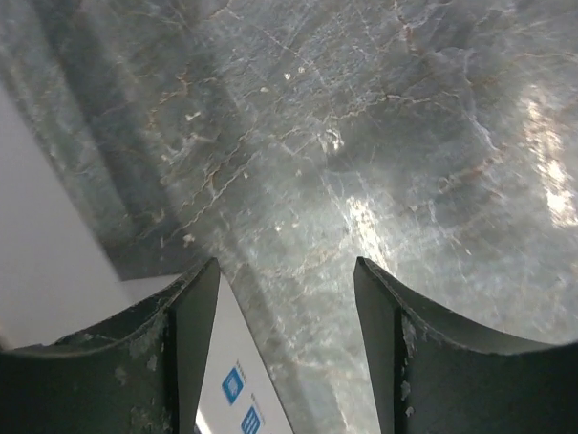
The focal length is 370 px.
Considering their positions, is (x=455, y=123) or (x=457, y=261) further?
(x=457, y=261)

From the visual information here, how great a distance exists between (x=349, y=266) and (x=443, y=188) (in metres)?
0.06

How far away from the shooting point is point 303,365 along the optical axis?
0.23 meters

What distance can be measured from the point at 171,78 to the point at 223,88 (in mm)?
31

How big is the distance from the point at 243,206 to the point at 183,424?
0.12m

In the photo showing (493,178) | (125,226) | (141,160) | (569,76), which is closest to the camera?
(569,76)

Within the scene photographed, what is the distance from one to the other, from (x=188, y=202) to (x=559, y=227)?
7.17 inches

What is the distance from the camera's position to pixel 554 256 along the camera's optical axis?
0.15 meters

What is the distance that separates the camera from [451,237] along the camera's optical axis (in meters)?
0.17

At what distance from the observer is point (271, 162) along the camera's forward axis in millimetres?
187

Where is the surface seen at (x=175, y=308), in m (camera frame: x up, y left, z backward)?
(-0.023, 0.029, -0.095)

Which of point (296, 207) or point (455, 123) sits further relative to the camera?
point (296, 207)

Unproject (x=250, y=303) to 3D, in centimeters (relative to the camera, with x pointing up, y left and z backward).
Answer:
(-5.3, 2.4, -23.2)

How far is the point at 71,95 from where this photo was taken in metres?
0.22

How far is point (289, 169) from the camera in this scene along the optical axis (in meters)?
0.18

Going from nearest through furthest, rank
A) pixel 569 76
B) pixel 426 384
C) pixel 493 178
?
pixel 426 384, pixel 569 76, pixel 493 178

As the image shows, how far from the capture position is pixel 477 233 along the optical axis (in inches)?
6.30

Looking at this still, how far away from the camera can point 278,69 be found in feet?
0.55

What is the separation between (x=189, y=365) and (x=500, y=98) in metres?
0.14

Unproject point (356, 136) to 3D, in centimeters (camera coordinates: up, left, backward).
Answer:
(3.6, -3.0, -16.5)

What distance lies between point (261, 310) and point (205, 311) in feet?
0.36

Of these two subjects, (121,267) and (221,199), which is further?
(121,267)

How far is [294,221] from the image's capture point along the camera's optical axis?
19.5 cm
